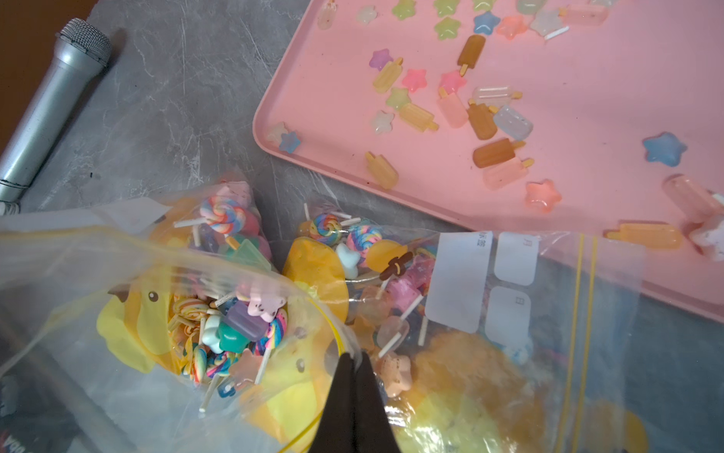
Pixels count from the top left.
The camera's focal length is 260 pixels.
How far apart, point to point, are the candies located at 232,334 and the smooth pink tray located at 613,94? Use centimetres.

Approximately 30.8 cm

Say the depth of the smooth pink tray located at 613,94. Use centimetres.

Approximately 19.0 cm

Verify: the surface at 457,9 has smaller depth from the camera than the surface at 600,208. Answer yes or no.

No

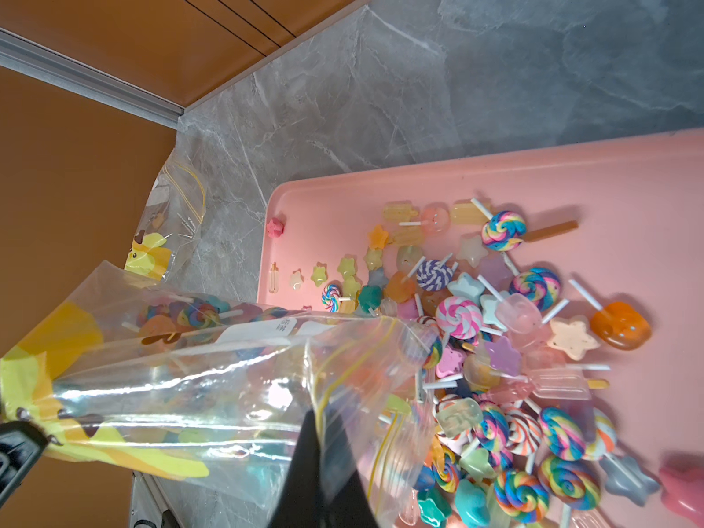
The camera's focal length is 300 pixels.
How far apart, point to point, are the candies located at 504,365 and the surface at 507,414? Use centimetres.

Approximately 2.7 cm

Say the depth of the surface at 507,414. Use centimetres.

Approximately 19.8 cm

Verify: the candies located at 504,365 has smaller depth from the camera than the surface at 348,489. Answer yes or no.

No

